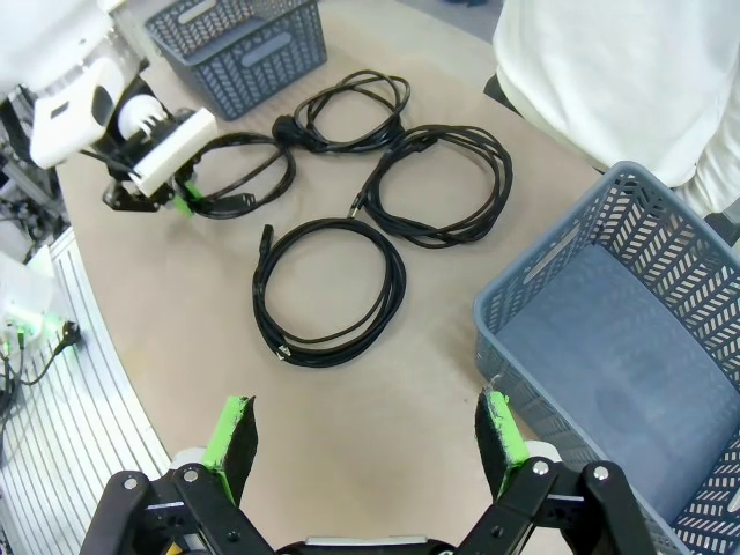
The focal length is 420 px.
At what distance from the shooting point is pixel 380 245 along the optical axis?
0.446 m

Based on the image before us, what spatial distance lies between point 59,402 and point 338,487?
57.7 centimetres

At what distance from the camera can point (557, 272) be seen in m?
0.405

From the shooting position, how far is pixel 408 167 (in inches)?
19.65

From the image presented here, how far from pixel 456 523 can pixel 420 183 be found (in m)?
0.371

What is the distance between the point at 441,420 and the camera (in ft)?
1.225

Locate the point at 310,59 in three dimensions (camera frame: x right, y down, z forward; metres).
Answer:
(-0.093, -0.359, 0.591)

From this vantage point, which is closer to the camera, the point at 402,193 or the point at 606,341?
the point at 606,341

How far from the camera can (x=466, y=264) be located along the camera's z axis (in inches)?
17.12

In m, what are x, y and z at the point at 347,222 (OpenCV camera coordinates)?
(-0.024, -0.071, 0.463)

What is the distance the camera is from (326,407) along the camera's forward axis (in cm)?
39.4

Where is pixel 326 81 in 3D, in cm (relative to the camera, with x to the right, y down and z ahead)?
(-6.6, -31.7, 59.3)

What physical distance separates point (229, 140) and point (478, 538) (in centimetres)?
58.7

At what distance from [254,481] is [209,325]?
0.180m

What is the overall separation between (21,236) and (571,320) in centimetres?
231.1

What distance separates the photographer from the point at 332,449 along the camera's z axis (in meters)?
0.376

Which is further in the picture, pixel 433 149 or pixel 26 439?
pixel 26 439

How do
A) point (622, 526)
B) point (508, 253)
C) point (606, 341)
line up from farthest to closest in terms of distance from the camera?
point (508, 253)
point (606, 341)
point (622, 526)

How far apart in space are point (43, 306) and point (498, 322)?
82.0 centimetres

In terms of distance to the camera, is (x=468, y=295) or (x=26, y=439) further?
(x=26, y=439)

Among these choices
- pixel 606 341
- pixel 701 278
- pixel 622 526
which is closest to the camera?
pixel 622 526

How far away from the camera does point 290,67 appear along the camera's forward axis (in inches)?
22.77

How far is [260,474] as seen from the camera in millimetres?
374
